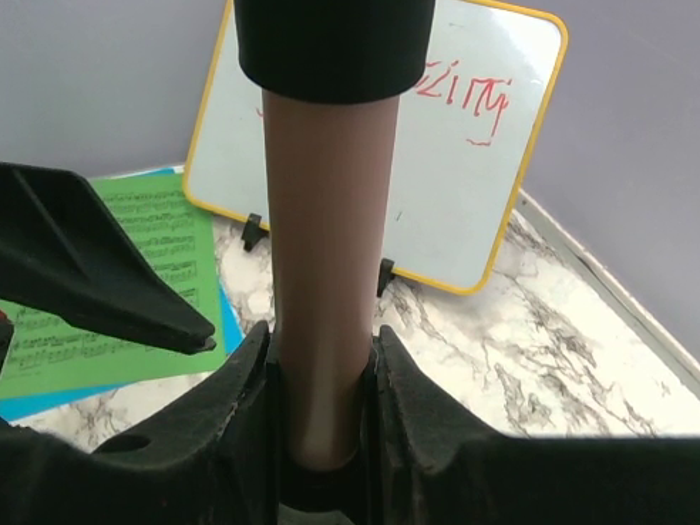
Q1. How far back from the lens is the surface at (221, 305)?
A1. about 21.7 inches

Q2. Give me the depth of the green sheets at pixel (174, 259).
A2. about 23.1 inches

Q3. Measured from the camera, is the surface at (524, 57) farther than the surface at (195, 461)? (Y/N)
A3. Y

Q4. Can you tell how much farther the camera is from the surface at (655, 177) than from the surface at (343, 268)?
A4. about 18.6 inches

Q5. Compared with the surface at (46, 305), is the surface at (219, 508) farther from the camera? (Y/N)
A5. N

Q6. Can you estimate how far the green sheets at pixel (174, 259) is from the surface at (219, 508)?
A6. about 21.5 inches

